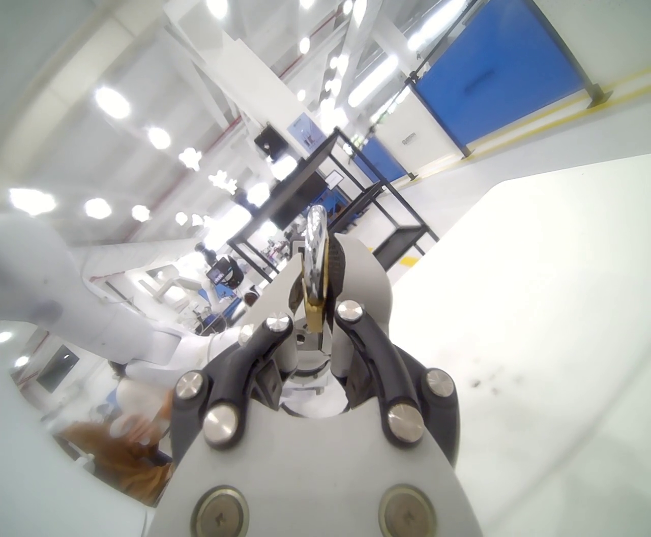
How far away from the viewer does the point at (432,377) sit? About 0.07 m from the camera.
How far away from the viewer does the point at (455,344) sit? About 0.34 m from the camera.
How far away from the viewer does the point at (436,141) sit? About 3.06 m from the camera.
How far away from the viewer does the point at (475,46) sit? About 1.91 m from the camera.
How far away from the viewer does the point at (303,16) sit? About 3.78 m from the camera.
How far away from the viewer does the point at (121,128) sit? About 3.08 m from the camera.
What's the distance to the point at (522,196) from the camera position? 0.48 m from the camera.
